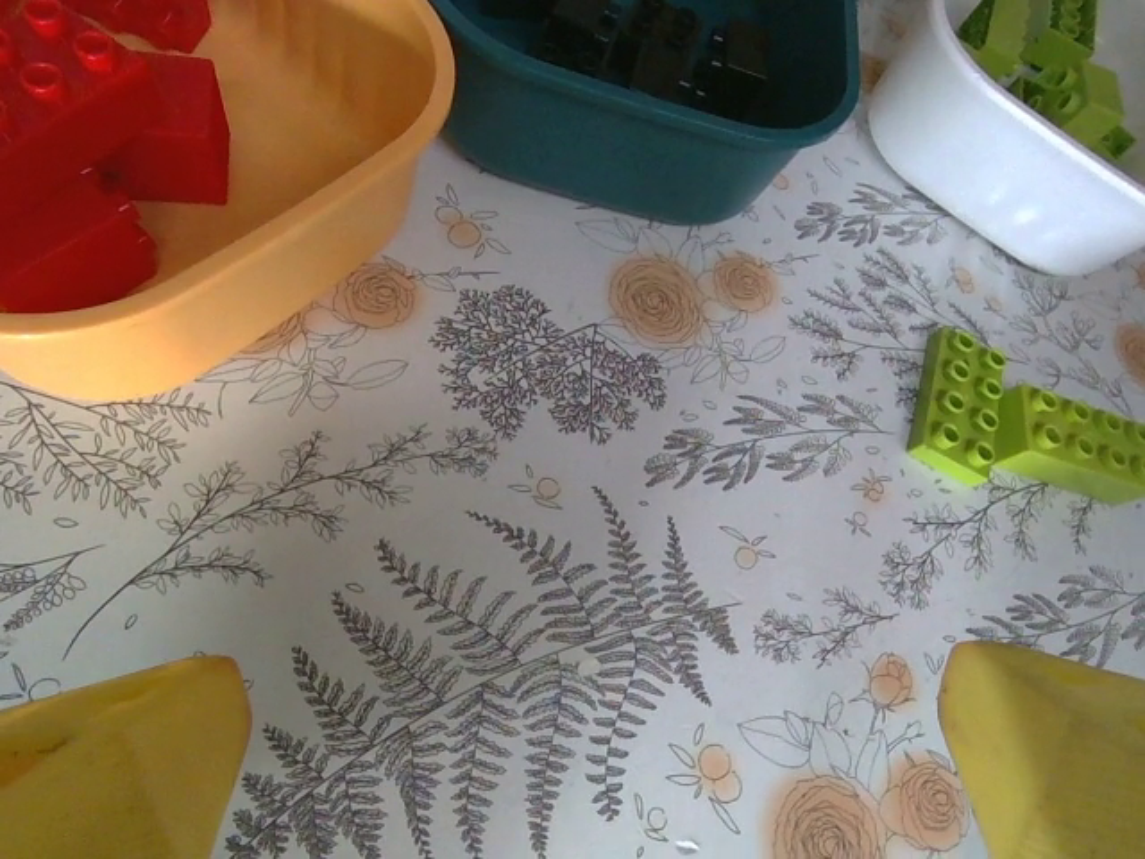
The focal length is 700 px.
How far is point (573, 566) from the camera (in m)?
0.225
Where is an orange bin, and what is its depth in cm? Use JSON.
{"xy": [335, 85], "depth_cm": 25.4}
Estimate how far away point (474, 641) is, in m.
0.208
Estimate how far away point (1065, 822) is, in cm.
7.1
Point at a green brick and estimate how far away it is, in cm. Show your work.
Position in the image: (959, 394)
Edges: (919, 398), (999, 414)
Span in the image = sqrt((999 - 919)^2 + (414 - 398)^2) = 82 px
True span: about 3.3 cm
Depth = focal length * true span / span in the image = 700 * 3.3 / 82 = 28.2 cm
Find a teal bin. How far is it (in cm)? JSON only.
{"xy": [594, 142], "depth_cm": 24.1}
